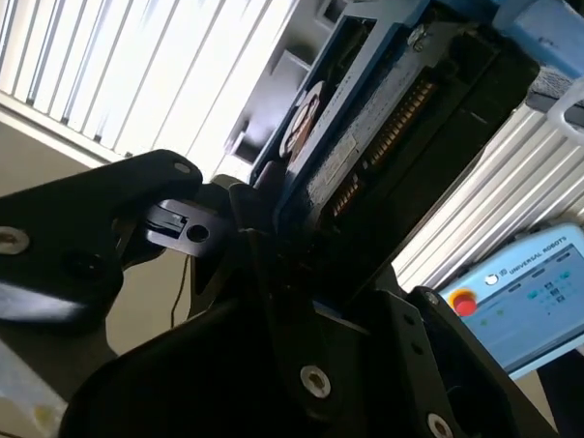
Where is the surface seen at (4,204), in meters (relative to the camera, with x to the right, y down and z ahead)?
(-0.054, -0.003, 0.070)

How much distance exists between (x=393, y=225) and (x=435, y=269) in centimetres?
49.6

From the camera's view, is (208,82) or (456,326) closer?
(456,326)

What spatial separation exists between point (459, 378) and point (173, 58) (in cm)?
41.7

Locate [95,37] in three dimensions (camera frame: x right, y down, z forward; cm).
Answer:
(-21.0, -19.4, 40.1)

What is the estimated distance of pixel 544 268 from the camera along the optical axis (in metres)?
0.516

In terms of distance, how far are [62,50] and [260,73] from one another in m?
0.216

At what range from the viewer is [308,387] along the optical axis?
0.064m

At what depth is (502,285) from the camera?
0.523 meters

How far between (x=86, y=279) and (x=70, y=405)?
20mm

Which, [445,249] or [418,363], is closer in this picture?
[418,363]

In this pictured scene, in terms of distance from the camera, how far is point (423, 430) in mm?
67

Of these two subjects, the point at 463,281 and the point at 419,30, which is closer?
the point at 419,30

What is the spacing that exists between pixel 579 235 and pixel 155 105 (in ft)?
1.815

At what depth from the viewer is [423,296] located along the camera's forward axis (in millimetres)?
118

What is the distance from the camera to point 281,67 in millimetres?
408

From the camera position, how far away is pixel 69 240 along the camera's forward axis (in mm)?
71

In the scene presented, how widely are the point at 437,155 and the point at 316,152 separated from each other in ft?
0.139

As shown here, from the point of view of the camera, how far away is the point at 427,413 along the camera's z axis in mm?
71

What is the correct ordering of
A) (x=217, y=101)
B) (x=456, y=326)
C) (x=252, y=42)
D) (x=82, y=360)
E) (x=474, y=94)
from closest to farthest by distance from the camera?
1. (x=82, y=360)
2. (x=474, y=94)
3. (x=456, y=326)
4. (x=252, y=42)
5. (x=217, y=101)

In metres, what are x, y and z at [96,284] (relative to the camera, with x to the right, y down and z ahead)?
(-0.034, 0.011, 0.066)

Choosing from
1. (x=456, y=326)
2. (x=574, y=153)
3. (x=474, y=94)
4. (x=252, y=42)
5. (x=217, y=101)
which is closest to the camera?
(x=474, y=94)

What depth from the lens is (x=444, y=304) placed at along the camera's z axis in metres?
0.120
